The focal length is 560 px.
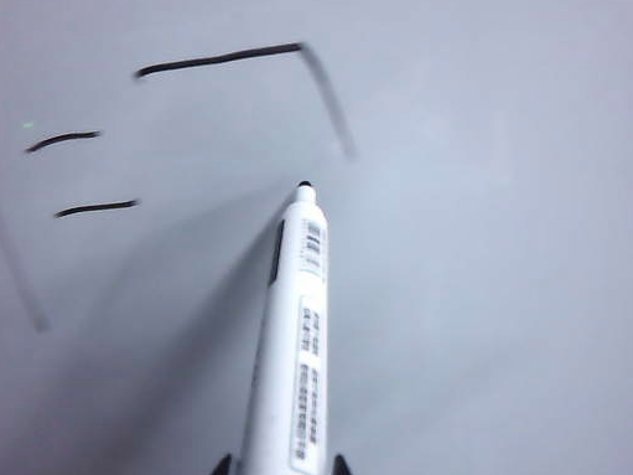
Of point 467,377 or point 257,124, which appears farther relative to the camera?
point 467,377

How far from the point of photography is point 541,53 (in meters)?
0.16

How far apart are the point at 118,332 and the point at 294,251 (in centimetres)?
15.1

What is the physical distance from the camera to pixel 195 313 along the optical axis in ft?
0.80

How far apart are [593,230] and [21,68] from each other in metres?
0.20

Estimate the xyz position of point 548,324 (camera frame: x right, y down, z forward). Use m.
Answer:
(0.087, 0.033, 0.209)

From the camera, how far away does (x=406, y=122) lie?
0.594ft

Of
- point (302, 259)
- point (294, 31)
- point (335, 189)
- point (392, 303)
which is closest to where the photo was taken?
point (302, 259)

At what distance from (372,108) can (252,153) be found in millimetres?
46

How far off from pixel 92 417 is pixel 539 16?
0.912 ft

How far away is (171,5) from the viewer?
179 millimetres

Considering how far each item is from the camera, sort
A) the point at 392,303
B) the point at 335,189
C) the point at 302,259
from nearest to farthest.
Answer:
the point at 302,259 → the point at 335,189 → the point at 392,303

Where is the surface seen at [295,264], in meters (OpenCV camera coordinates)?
(-0.005, 0.007, 0.139)

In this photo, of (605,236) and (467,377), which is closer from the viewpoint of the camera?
(605,236)

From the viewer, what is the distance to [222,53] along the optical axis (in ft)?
0.60

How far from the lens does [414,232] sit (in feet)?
0.66

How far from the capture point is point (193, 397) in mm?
275

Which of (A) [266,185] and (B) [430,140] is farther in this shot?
(A) [266,185]

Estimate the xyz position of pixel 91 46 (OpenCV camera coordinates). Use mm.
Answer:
(-74, -63, 191)

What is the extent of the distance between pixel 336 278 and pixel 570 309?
0.287 ft

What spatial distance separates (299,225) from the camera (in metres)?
0.16

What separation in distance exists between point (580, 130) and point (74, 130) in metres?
0.17

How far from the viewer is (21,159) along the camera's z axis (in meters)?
0.22
